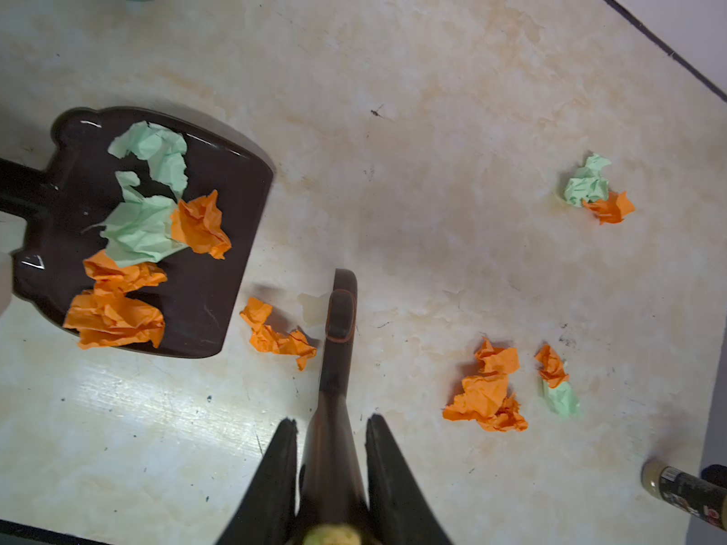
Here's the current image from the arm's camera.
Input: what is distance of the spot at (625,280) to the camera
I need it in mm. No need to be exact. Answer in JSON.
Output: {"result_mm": 423}
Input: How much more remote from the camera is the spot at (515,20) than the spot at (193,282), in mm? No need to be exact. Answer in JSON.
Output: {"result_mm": 126}
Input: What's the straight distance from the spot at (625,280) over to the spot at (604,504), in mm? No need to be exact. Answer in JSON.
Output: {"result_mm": 250}
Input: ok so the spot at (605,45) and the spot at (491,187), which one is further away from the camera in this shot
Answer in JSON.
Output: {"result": "spot at (605,45)"}
